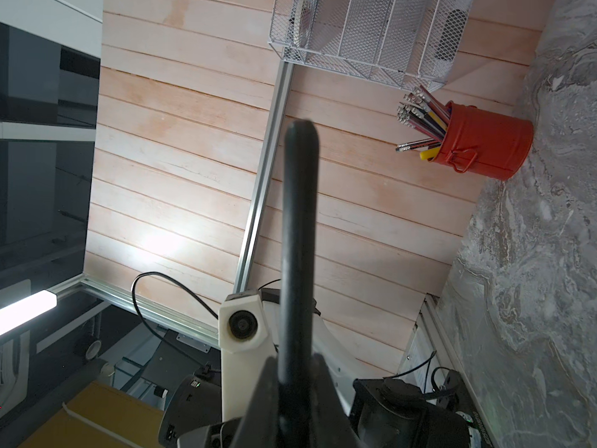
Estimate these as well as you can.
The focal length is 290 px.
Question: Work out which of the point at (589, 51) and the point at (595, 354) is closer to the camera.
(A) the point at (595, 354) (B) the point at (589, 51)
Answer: (A) the point at (595, 354)

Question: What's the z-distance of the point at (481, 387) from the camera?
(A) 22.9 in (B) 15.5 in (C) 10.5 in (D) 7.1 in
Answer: (B) 15.5 in

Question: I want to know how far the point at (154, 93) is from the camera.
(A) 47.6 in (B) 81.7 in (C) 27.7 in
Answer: (C) 27.7 in

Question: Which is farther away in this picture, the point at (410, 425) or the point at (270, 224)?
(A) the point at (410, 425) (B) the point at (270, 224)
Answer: (B) the point at (270, 224)

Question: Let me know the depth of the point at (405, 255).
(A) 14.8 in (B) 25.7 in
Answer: (B) 25.7 in

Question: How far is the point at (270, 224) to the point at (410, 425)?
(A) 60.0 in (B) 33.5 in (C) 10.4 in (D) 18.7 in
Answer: (D) 18.7 in

